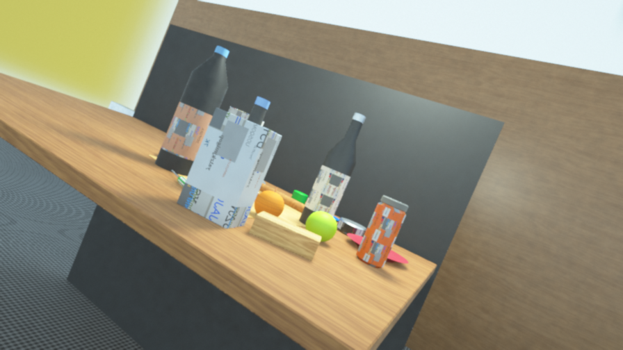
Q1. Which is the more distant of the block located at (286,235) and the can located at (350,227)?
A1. the can

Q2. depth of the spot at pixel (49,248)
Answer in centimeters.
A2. 212.0 cm

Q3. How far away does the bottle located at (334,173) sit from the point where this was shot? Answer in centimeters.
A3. 86.0 cm

